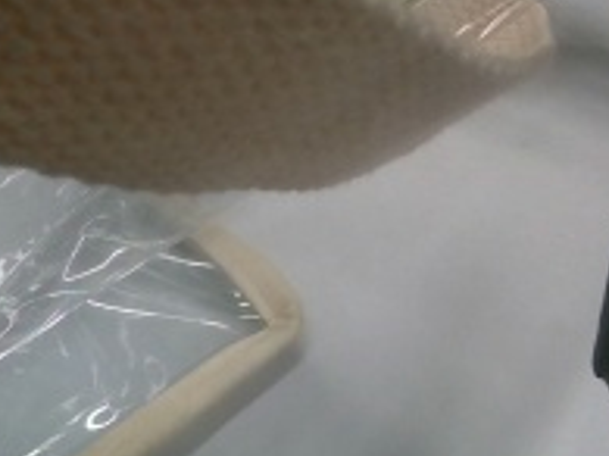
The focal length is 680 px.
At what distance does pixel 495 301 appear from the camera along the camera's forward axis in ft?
0.685

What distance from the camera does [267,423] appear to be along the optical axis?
0.159 meters

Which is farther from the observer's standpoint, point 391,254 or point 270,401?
point 391,254

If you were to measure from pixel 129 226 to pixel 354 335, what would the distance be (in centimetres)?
6.7

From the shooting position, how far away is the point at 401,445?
0.541 feet

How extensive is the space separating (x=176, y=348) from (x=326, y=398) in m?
0.039

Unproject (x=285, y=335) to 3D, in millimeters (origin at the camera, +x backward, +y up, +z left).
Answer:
(-168, -26, 5)

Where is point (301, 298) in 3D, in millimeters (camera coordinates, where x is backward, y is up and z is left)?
(-190, -19, 2)

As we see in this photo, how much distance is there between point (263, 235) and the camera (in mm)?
205

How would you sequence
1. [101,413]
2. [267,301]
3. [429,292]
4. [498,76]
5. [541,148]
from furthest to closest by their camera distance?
[541,148], [429,292], [267,301], [101,413], [498,76]

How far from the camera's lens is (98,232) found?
0.177 metres

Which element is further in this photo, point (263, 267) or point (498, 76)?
point (263, 267)

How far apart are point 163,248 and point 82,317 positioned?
29 mm

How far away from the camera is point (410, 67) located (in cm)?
5.8

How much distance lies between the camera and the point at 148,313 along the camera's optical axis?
0.168 meters

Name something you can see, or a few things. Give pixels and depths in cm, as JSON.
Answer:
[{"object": "webbing strap", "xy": [20, 35], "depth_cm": 4.0}]

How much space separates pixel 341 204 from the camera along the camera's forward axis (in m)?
0.224

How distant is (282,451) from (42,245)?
0.081 meters
